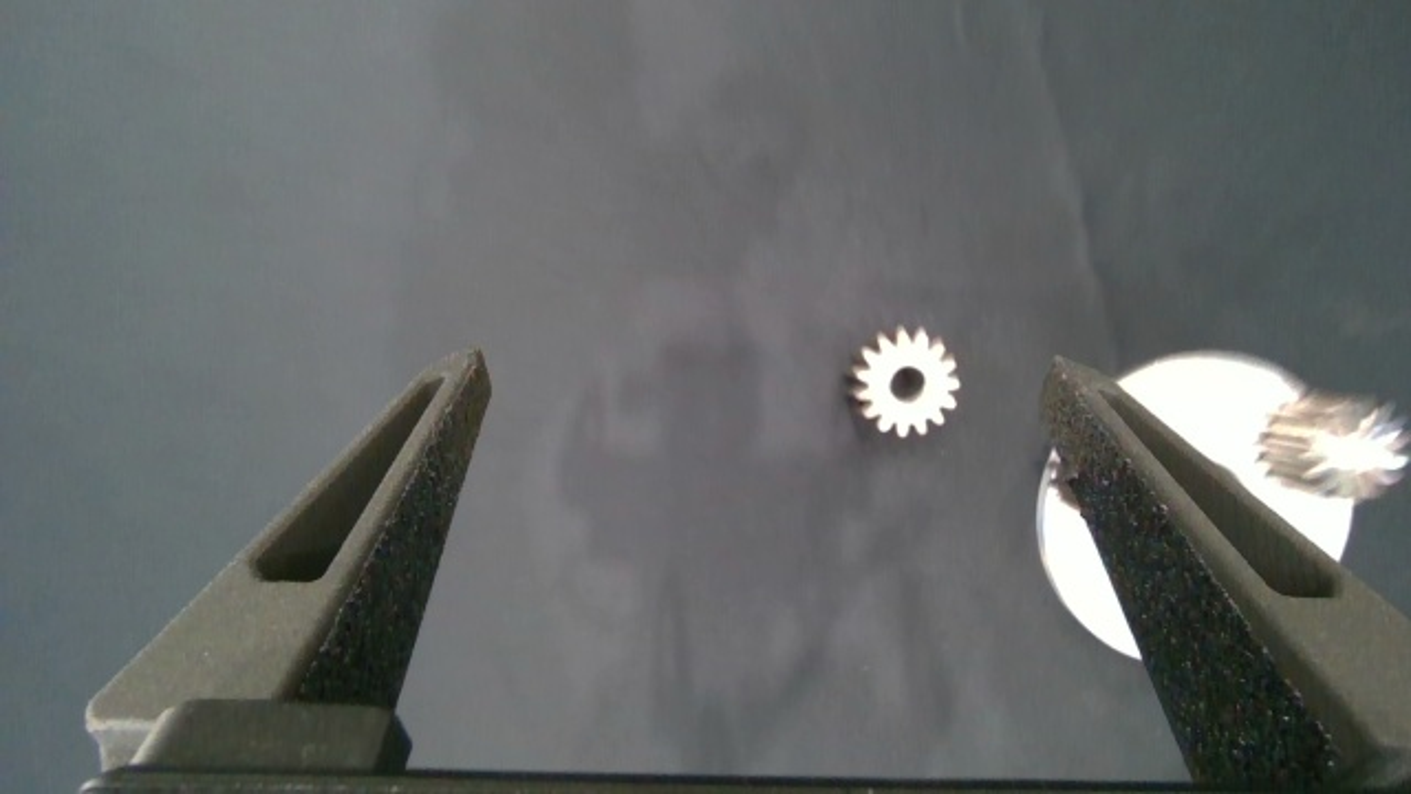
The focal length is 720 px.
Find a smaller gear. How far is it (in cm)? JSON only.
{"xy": [909, 384], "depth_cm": 29.4}
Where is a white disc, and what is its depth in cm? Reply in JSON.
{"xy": [1213, 393], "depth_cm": 31.2}
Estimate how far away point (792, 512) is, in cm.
31.8
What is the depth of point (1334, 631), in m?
0.072
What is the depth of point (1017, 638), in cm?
32.6
